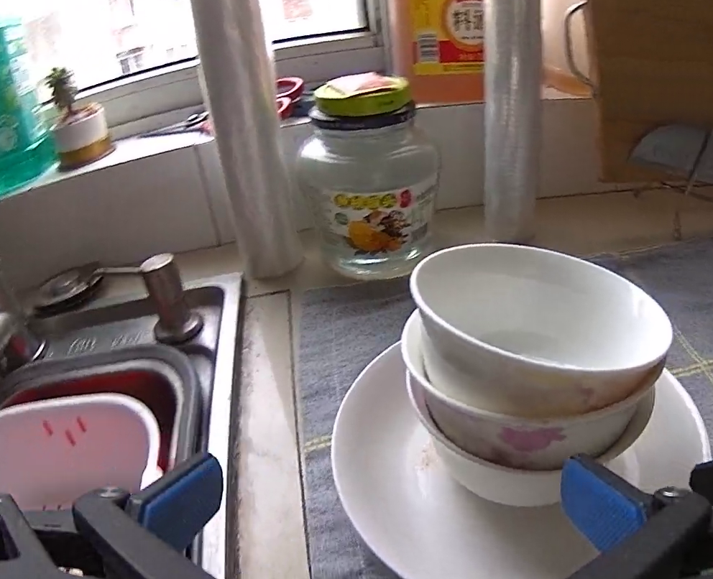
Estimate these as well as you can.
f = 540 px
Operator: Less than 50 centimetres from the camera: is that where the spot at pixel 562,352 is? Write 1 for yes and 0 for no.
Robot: 1
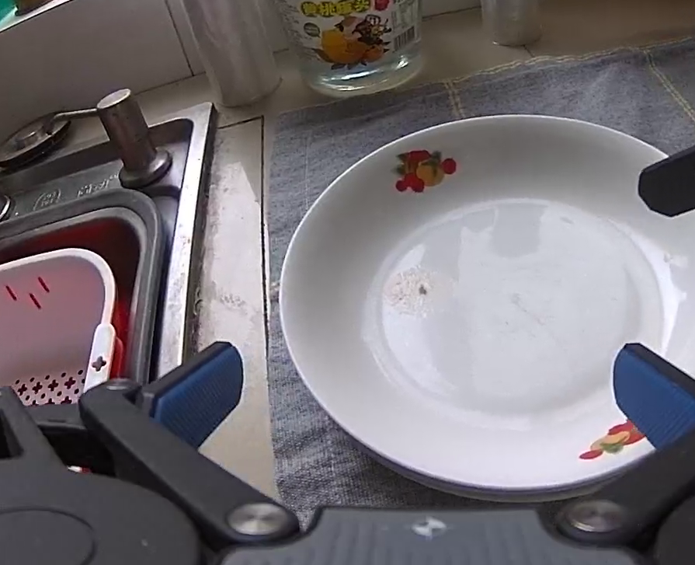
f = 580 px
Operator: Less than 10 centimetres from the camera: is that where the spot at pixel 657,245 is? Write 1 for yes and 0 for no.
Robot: 0
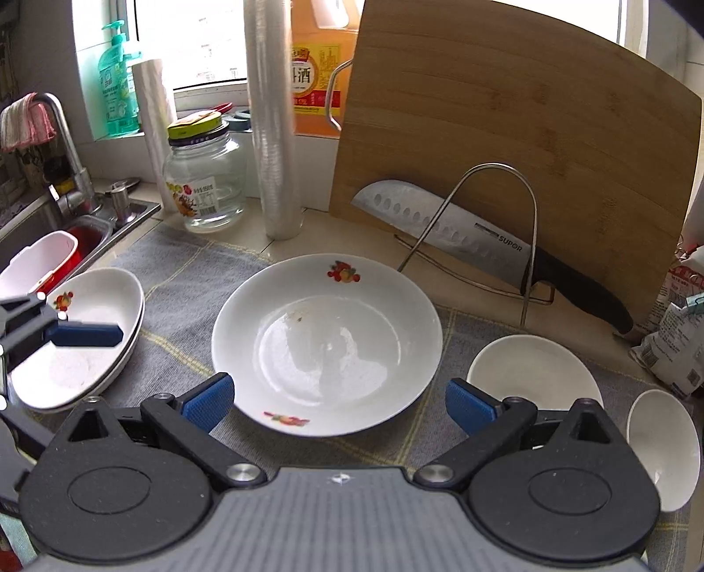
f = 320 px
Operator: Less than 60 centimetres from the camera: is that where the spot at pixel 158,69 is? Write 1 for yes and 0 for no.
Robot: 1
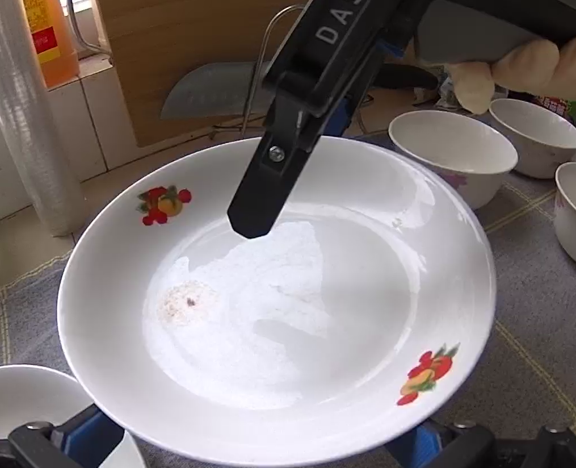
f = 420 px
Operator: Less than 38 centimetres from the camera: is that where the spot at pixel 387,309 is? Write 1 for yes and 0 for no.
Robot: 1
